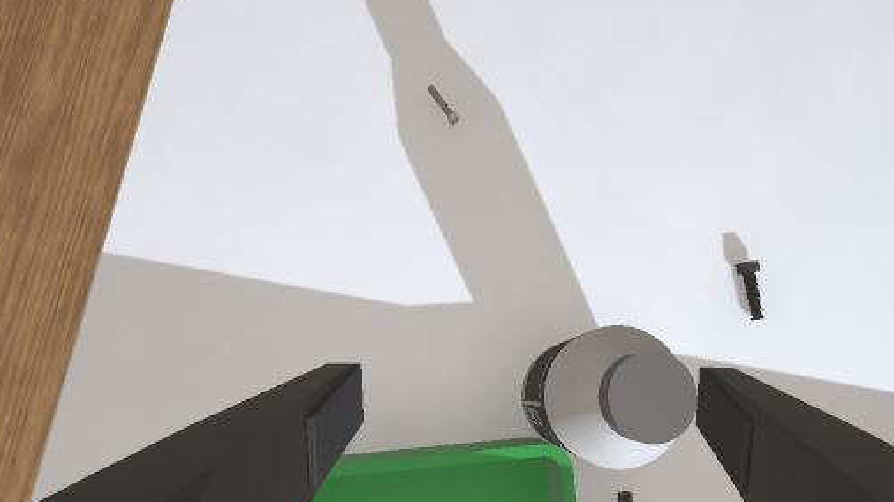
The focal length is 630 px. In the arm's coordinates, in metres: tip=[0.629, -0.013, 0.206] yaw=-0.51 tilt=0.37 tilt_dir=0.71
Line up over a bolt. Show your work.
Bolt: at (751, 287)
Going straight down, the gripper lands at: (488, 392)
Gap right in the picture: about 0.142 m
Gap up in the picture: about 0.059 m
Picture right, in the arm's axes = (cos(yaw), sin(yaw)) = (cos(-0.51), sin(-0.51)) = (0.873, -0.488)
Picture up, in the arm's axes = (-sin(yaw), cos(yaw)) = (0.488, 0.873)
Move = gap right * picture right + gap up * picture up = 0.142 * (0.873, -0.488) + 0.059 * (0.488, 0.873) = (0.153, -0.018) m
Target = tip + move = (0.629, -0.013) + (0.153, -0.018) = (0.782, -0.031) m
Distance to move = sqrt(0.153^2 + (-0.018)^2) = 0.154 m
Already lined up (within 0.02 m)? 0.154 >= 0.02, so no
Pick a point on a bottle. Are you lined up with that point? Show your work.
Bottle: at (617, 396)
Going straight down, the gripper lands at: (488, 392)
Gap right in the picture: about 0.032 m
Gap up in the picture: about 0.000 m
Picture right, in the arm's axes = (cos(yaw), sin(yaw)) = (cos(-0.51), sin(-0.51)) = (0.873, -0.488)
Picture up, in the arm's axes = (-sin(yaw), cos(yaw)) = (0.488, 0.873)
Move = gap right * picture right + gap up * picture up = 0.032 * (0.873, -0.488) + 0.000 * (0.488, 0.873) = (0.028, -0.016) m
Target = tip + move = (0.629, -0.013) + (0.028, -0.016) = (0.657, -0.029) m
Distance to move = sqrt(0.028^2 + (-0.016)^2) = 0.032 m
Lined up (within 0.02 m)? 0.032 >= 0.02, so no
